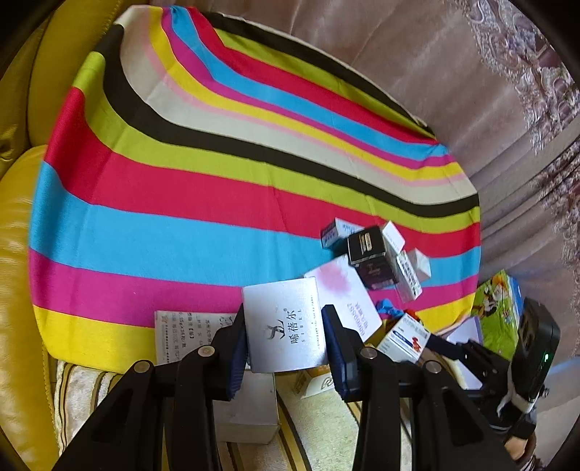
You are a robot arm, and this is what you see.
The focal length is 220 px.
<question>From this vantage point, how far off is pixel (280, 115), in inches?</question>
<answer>Roughly 15.2 inches</answer>
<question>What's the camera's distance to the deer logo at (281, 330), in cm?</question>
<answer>Roughly 9.4 centimeters</answer>
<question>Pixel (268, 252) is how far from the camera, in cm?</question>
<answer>Roughly 23.3 centimeters</answer>
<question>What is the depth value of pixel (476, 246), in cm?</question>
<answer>Roughly 41.5 centimeters</answer>
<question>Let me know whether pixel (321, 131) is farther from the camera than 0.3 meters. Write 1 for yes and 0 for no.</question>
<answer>1</answer>
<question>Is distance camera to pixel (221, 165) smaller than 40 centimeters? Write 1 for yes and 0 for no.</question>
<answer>1</answer>
